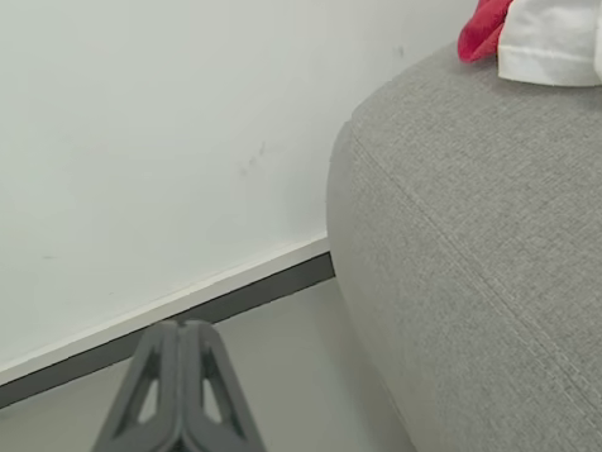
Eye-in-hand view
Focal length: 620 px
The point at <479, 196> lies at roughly 34.2 centimetres from the camera.
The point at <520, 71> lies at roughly 37.4 centimetres from the camera.
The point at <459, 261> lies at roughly 32.9 centimetres from the camera.
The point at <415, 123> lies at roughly 42.3 centimetres from the camera.
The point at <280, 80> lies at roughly 73.3 centimetres from the camera.
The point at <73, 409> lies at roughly 80.7 centimetres from the camera.
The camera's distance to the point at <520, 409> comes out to 27.0 centimetres.
